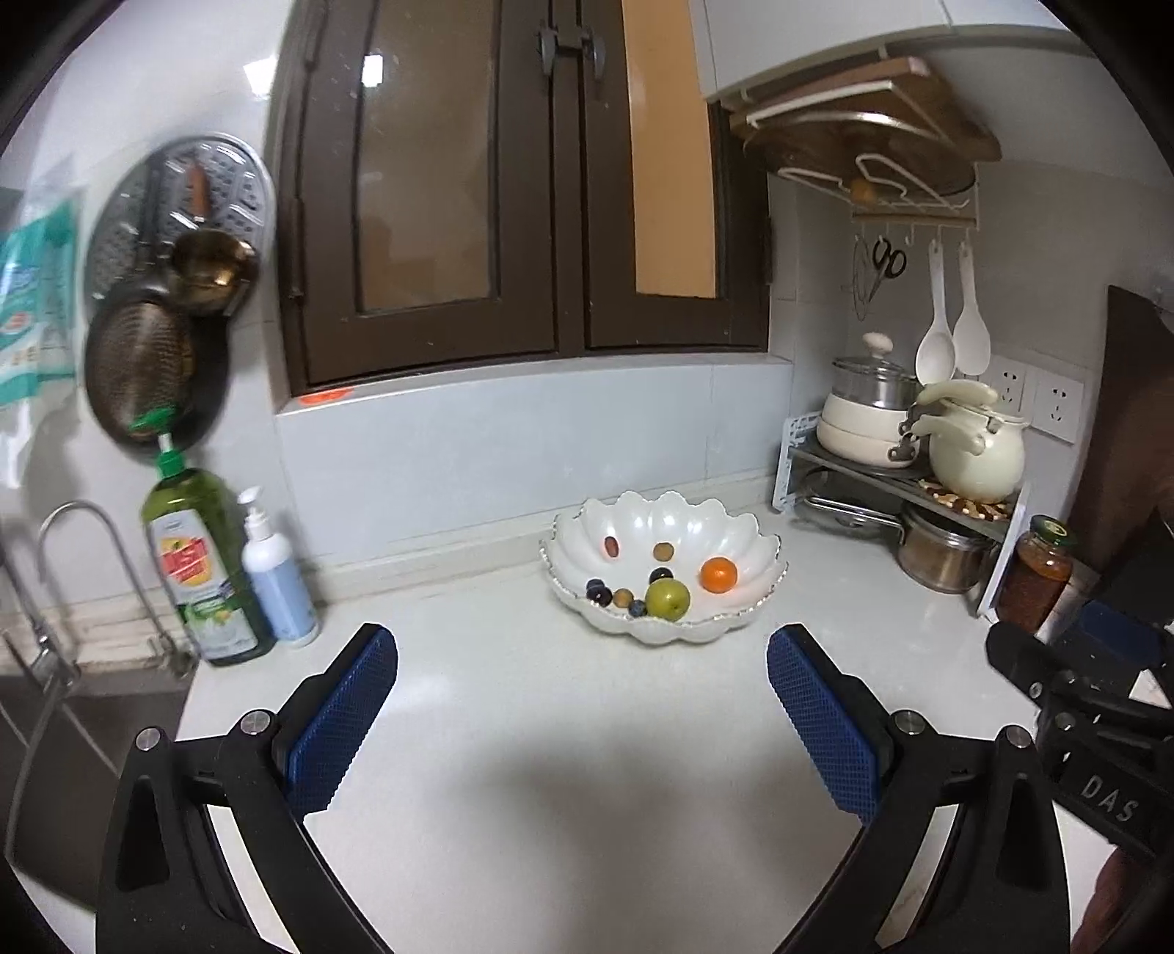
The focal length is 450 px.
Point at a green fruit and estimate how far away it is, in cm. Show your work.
Position in the image: (666, 601)
Edges: (646, 592), (689, 605)
Apparent size = sqrt((689 - 646)^2 + (605 - 592)^2) = 45 px
Physical size ≈ 4.8 cm
Depth = focal length * physical size / apparent size = 450 * 4.8 / 45 = 48.0 cm
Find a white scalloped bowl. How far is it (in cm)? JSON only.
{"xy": [698, 531], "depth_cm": 60.6}
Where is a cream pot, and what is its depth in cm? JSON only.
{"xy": [960, 432], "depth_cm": 39.6}
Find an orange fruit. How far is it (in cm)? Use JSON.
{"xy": [719, 574], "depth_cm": 51.1}
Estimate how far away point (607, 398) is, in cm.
58.5
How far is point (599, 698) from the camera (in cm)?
39.2
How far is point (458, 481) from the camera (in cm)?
54.8
